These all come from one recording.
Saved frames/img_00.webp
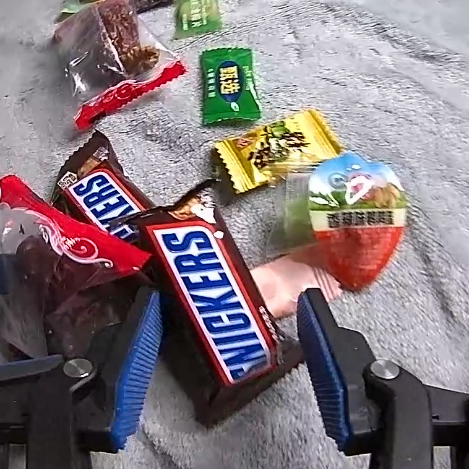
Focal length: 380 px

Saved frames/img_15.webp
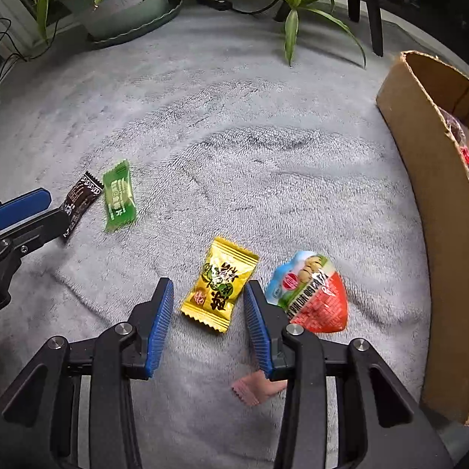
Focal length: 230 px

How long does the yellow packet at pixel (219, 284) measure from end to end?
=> About 0.048 m
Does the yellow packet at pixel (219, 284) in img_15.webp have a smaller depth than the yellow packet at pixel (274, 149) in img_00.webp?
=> Yes
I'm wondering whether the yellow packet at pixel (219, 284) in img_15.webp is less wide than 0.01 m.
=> No
